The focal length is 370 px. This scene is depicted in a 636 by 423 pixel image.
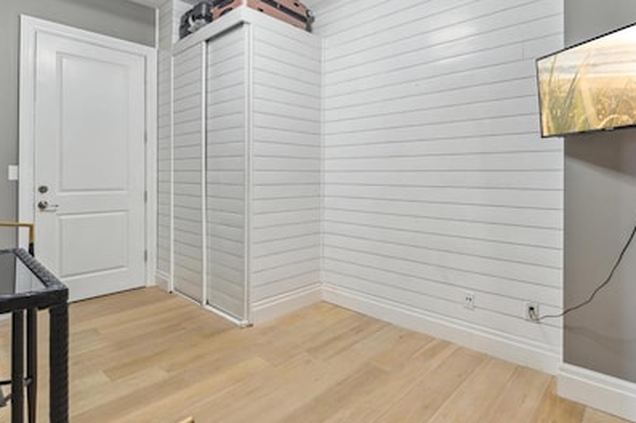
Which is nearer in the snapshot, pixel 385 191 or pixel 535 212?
pixel 535 212

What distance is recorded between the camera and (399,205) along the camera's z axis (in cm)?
269

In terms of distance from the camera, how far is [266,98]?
9.14 ft

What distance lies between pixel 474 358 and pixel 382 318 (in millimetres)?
744

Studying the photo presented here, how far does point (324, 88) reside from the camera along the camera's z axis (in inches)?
126

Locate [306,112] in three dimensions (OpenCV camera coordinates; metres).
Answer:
(-0.08, -0.85, 3.10)

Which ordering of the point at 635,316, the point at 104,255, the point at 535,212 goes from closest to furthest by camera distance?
the point at 635,316, the point at 535,212, the point at 104,255

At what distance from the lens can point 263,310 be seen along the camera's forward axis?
284 cm

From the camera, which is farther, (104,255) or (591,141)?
(104,255)

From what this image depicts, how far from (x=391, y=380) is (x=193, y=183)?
2.26 metres

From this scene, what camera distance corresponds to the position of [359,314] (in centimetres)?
295

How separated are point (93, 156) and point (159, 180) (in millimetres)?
584

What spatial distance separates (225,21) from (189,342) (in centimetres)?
231

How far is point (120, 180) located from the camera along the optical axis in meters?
3.52

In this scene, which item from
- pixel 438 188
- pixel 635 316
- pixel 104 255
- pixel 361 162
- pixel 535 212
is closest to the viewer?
pixel 635 316

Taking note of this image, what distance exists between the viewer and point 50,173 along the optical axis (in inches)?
123

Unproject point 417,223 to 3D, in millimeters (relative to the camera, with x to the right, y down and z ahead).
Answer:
(714, 73, 2592)

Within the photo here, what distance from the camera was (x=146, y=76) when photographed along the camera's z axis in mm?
3590

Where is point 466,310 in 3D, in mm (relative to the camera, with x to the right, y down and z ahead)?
(958, 614, 2353)

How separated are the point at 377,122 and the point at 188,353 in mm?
2026

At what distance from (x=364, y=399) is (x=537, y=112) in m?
1.78

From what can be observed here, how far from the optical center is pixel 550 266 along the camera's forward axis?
1.99 meters

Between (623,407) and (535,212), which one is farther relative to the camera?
(535,212)
